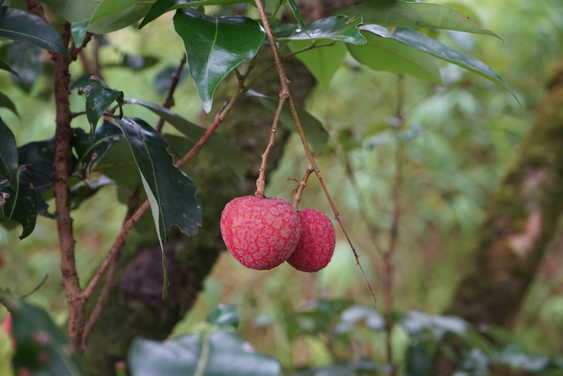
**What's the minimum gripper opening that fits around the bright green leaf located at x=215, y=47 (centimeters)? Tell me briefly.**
Close to 3.5 cm.

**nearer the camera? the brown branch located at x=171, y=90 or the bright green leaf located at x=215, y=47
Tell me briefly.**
The bright green leaf is nearer the lens.

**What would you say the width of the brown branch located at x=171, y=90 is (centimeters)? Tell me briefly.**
About 0.4 cm across.

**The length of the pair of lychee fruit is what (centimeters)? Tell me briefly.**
Around 5.0 cm long.

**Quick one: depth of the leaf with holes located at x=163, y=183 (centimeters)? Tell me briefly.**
About 29.4 cm from the camera.

